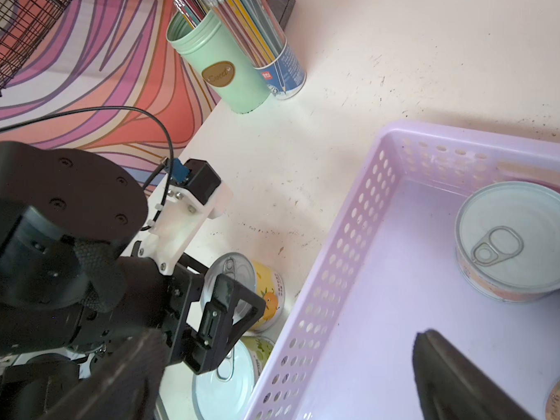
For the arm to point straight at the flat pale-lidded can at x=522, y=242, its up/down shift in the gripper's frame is 30 millimeters down.
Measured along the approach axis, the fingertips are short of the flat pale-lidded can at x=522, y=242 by 97 millimeters.
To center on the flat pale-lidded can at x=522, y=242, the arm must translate right.
